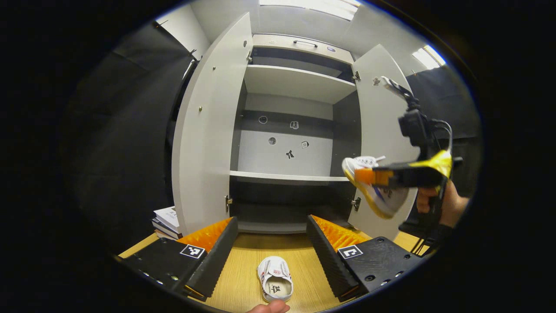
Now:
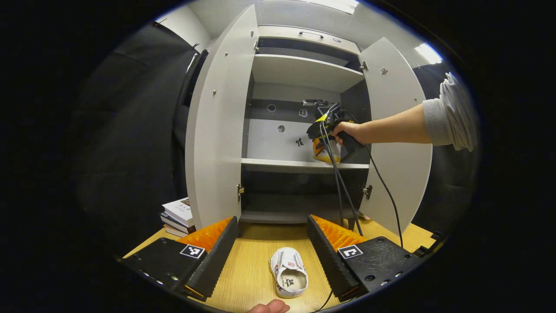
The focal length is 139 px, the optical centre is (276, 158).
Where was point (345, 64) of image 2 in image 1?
[337, 75]
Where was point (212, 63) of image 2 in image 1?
[199, 77]
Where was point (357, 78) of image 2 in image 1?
[349, 88]
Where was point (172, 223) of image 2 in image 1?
[163, 228]
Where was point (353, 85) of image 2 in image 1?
[345, 96]
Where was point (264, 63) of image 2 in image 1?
[256, 73]
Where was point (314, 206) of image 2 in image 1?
[301, 217]
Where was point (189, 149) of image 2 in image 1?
[175, 163]
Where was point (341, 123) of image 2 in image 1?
moved
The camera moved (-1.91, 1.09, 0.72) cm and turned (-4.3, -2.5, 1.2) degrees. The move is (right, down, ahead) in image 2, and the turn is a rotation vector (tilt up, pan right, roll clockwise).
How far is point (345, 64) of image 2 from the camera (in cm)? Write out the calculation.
Same point in image 1: (337, 75)
Lens distortion: too large to triangulate
Depth by eye ~ 50.8 cm
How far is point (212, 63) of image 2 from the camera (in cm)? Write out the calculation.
Same point in image 1: (199, 77)
Lens distortion: too large to triangulate
Depth by eye ~ 13.7 cm
